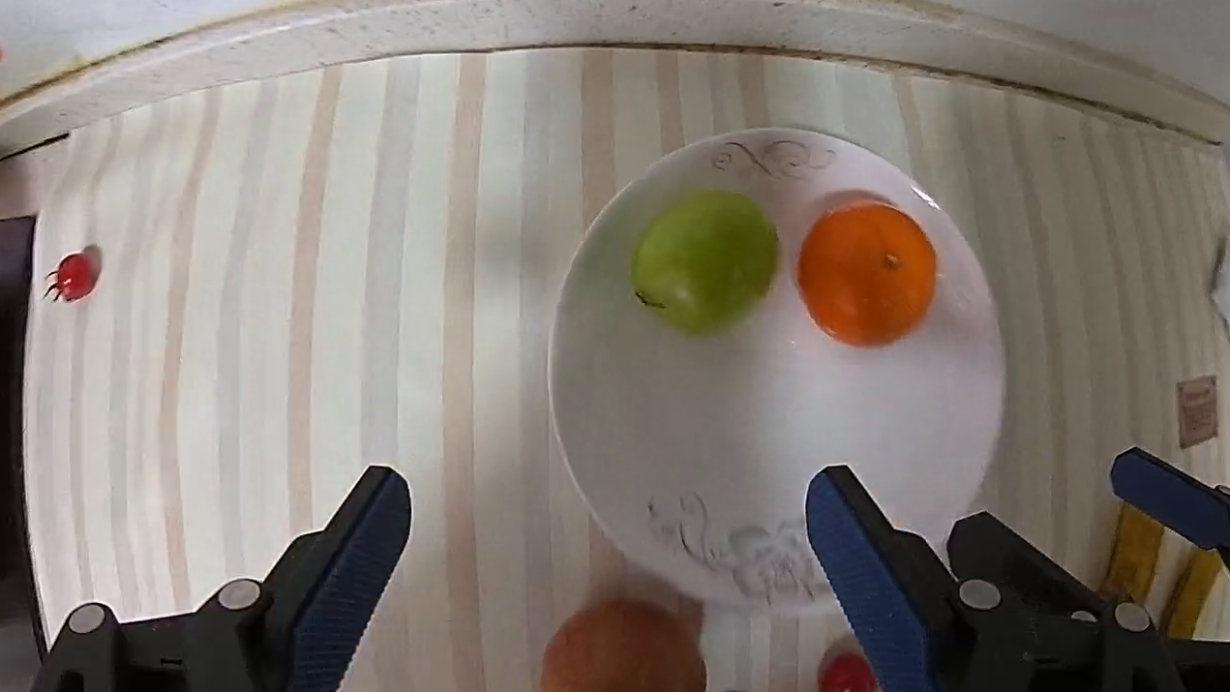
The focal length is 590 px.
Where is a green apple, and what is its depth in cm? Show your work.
Pixel: (705, 260)
Edge pixels: (655, 311), (759, 207)
Size in the image = √((759 - 655)² + (311 - 207)²) = 147 px
True size ≈ 5.8 cm
Distance from the camera = focal length × true size / size in the image = 590 × 5.8 / 147 = 23.3 cm
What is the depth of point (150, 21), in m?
0.22
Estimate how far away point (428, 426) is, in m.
0.25
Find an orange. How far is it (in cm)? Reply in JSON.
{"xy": [865, 273], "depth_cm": 22.1}
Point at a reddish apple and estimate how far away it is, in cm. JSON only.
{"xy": [623, 675], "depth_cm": 18.5}
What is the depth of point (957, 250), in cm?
25.0
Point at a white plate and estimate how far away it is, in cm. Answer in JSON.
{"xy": [776, 447], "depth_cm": 25.1}
